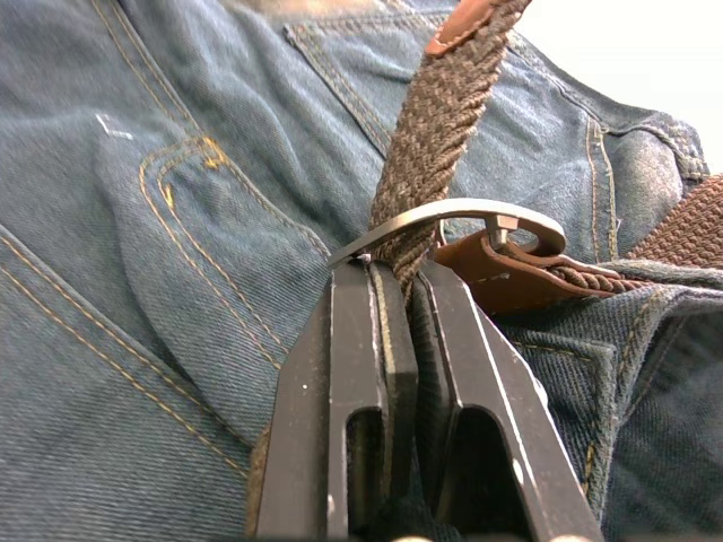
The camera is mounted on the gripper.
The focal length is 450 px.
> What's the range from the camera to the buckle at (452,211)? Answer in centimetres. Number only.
7.7
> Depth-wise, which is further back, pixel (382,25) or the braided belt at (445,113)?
pixel (382,25)
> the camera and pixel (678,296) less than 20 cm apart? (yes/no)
yes
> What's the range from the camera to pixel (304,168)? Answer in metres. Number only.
0.189
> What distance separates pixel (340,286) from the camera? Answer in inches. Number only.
2.9
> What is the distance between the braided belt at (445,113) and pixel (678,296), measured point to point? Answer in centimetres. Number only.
6.2
